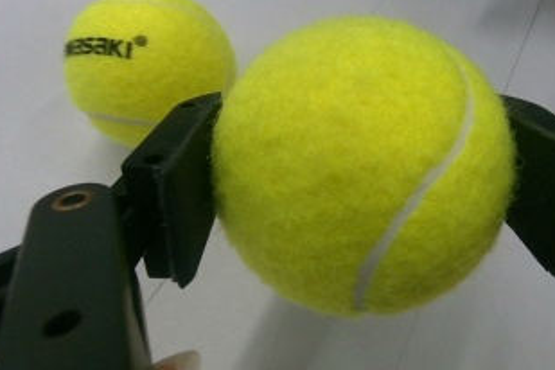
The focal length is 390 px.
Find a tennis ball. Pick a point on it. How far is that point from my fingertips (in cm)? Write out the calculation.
Where the fingertips would meet: pixel (345, 137), depth ≈ 10.8 cm
Tennis ball: pixel (363, 144), depth ≈ 7.0 cm
Ahead = object depth - fingertip depth = 7.0 - 10.8 = -3.8 cm
Right of the fingertips ≈ 0.2 cm
Down from the fingertips ≈ 0.3 cm
Distance = sqrt(ahead^2 + right^2 + down^2) = sqrt((-3.8)^2 + 0.2^2 + 0.3^2) = 3.8 cm
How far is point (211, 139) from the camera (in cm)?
9.5
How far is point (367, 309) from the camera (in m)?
0.082
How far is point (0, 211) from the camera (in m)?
0.160
